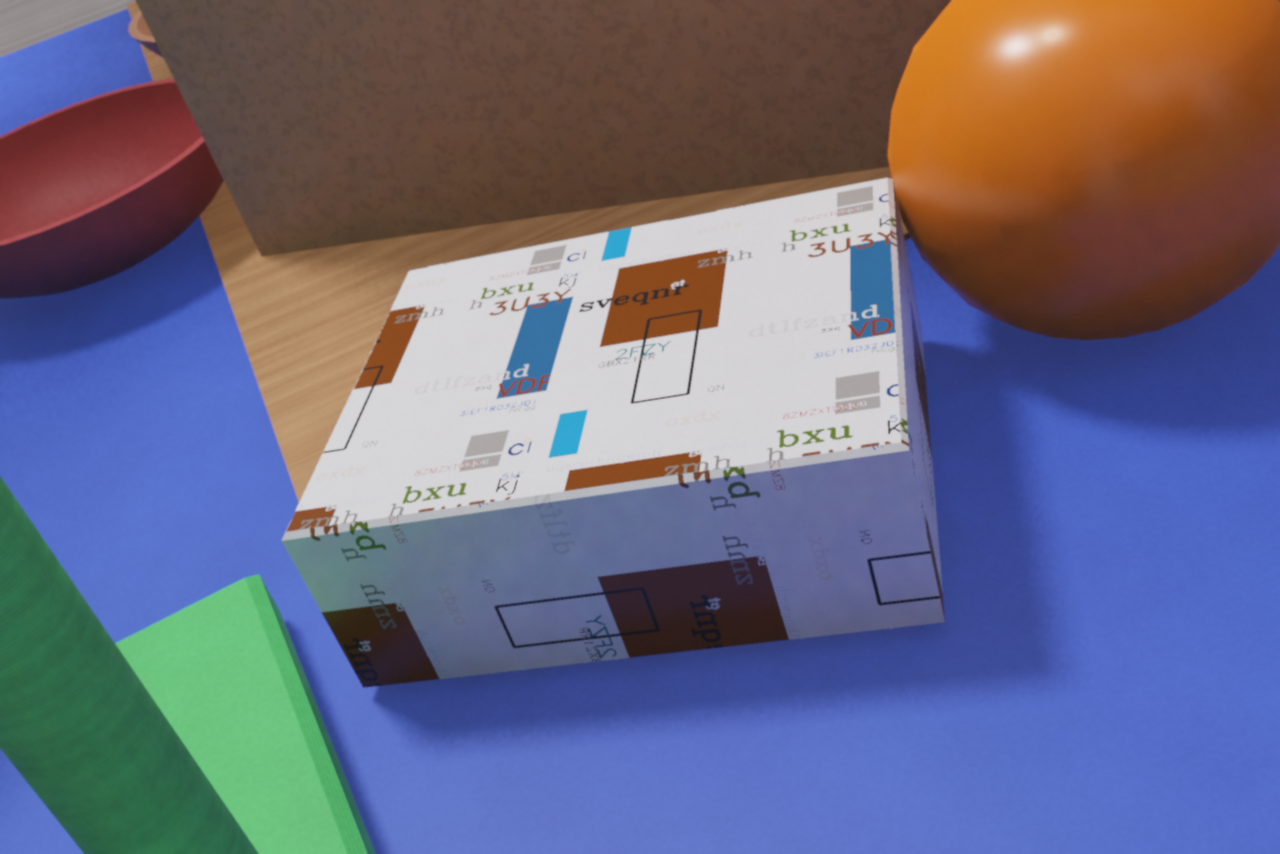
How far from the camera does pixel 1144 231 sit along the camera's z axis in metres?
0.20

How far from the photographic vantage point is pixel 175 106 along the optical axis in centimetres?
40.8

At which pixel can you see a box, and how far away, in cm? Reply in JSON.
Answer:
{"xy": [634, 449], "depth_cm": 18.9}

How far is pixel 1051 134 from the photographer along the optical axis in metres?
0.20

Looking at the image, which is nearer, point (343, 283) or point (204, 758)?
point (204, 758)

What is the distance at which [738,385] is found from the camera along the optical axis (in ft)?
0.64

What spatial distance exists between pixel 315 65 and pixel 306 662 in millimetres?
152

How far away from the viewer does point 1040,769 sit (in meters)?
0.17

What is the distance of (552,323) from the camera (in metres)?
0.22

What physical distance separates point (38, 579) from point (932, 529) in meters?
0.12

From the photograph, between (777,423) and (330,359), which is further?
(330,359)

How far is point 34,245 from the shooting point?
1.103 feet

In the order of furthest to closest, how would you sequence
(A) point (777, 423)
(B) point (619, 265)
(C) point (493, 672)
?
(B) point (619, 265)
(C) point (493, 672)
(A) point (777, 423)

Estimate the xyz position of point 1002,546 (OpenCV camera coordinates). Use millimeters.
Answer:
(52, 17, 202)

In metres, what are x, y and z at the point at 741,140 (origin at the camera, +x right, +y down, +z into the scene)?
(0.022, -0.062, 0.306)

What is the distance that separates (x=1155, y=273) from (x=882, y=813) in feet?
0.29

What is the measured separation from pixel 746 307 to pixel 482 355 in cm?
4.2

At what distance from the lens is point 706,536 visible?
186 millimetres
